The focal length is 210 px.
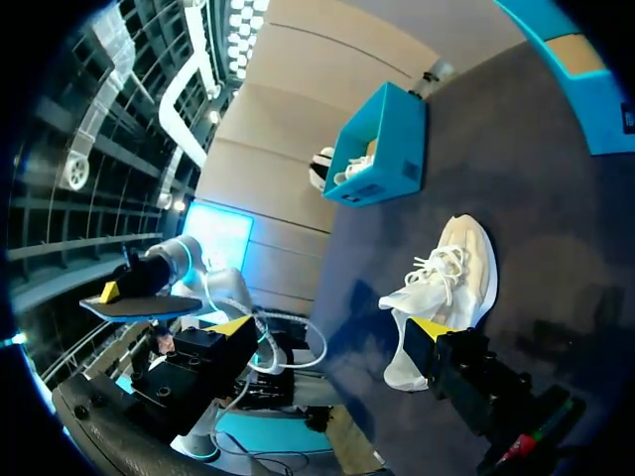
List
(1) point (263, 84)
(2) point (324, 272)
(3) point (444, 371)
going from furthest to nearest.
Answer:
(1) point (263, 84)
(2) point (324, 272)
(3) point (444, 371)

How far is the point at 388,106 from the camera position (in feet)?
1.40

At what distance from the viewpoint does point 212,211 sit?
1.63 m

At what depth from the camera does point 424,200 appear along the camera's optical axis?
17.47 inches

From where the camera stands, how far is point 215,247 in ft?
5.42

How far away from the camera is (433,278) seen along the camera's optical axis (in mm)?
252

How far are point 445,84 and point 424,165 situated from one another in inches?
10.95

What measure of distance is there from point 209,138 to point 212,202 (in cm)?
448.1

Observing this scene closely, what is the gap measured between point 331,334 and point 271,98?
2305mm

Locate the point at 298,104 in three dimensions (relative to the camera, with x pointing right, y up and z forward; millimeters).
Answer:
(-368, 1539, 1916)

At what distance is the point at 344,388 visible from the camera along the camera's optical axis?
0.53 metres

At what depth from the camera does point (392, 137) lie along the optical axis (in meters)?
0.43

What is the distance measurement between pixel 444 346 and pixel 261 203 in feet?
6.73

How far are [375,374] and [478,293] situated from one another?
34.1 cm

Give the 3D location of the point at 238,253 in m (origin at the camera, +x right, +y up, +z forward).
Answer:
(-0.827, -0.083, 1.732)

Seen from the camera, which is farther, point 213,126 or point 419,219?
point 213,126

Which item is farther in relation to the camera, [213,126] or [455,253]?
[213,126]

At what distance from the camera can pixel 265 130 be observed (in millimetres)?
1844

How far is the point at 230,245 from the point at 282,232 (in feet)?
1.75

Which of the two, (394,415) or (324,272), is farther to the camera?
(324,272)

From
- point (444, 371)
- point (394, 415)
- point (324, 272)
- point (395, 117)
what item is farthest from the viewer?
point (324, 272)

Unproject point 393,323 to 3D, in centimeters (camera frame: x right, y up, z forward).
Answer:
(14.2, -18.3, 44.1)

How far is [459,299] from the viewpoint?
0.23m
